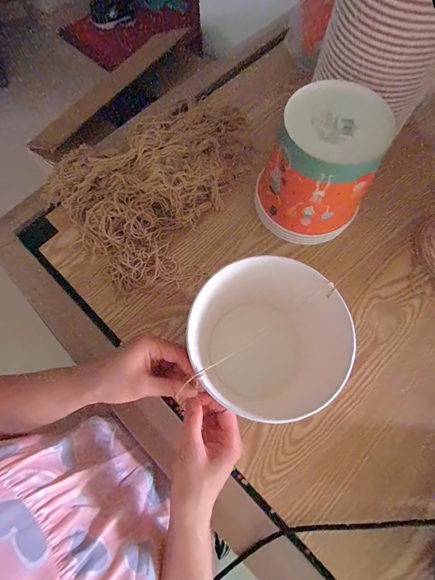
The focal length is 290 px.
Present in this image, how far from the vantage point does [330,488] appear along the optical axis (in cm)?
35.5

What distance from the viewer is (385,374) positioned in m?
0.41

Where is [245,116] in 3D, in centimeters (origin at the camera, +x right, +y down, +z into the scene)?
(5.3, -32.9, 55.3)

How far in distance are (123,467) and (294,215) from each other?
40.4 cm

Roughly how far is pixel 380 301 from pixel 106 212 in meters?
0.43

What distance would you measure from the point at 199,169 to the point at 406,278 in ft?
1.20

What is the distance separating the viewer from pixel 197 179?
0.46 metres

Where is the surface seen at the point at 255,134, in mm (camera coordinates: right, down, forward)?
(71, -289, 540)

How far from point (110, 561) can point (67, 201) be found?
46.1 centimetres

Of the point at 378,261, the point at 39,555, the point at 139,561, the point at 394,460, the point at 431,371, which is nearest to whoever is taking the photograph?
the point at 39,555

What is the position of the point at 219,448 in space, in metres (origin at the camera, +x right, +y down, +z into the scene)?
(0.002, 0.160, 0.293)

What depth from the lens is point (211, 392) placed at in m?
0.27

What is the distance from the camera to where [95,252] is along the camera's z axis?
45.3cm

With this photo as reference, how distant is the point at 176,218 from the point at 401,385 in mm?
405

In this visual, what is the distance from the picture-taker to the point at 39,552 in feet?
0.74

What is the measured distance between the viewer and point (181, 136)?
0.48 metres

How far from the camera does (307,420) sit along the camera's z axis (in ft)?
1.26

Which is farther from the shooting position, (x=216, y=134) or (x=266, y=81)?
(x=266, y=81)

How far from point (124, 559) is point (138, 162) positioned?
1.582 ft

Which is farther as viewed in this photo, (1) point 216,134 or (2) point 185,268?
(1) point 216,134

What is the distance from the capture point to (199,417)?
11.59 inches

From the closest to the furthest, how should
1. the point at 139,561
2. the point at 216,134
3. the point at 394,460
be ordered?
the point at 139,561 → the point at 394,460 → the point at 216,134

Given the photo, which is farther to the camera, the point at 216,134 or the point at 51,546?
the point at 216,134
